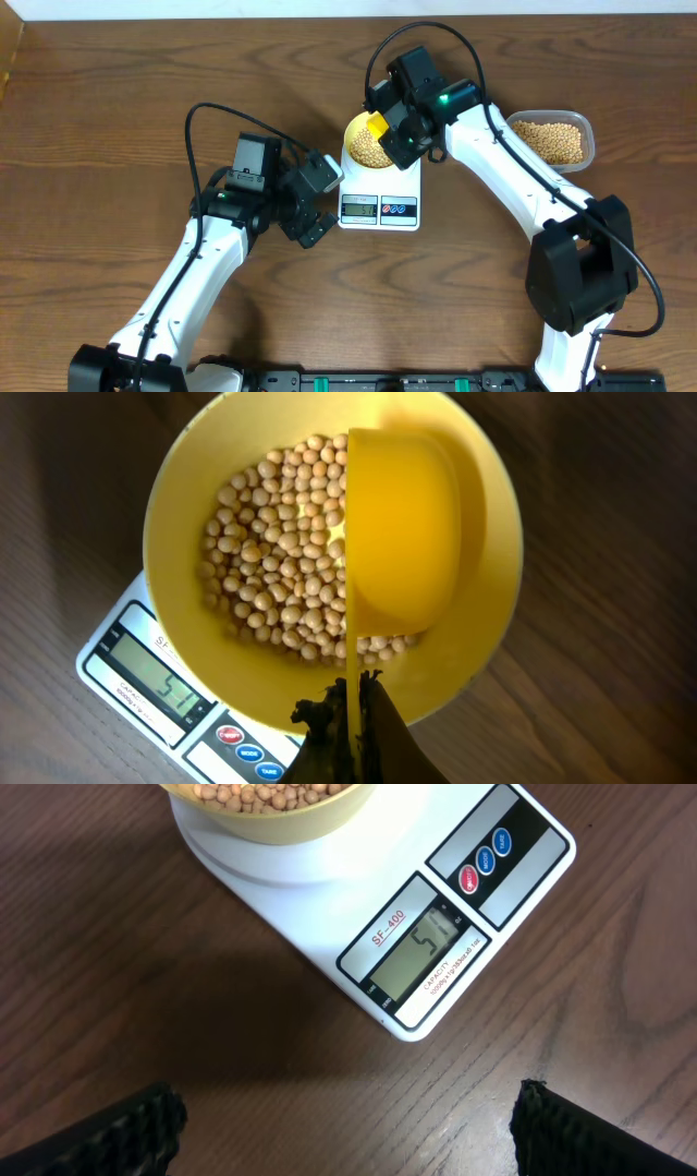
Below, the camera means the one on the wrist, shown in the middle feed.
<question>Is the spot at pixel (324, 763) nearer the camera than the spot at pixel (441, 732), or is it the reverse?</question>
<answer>The spot at pixel (324, 763).</answer>
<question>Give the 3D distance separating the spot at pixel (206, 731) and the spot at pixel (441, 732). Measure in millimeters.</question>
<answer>Approximately 132mm.</answer>
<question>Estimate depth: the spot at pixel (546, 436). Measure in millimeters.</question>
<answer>Approximately 184mm.</answer>
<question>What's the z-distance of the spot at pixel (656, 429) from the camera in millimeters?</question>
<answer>Approximately 182mm.</answer>
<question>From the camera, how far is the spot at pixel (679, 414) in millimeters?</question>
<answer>Approximately 181mm.</answer>
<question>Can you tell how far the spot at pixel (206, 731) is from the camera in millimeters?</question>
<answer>Approximately 193mm.</answer>
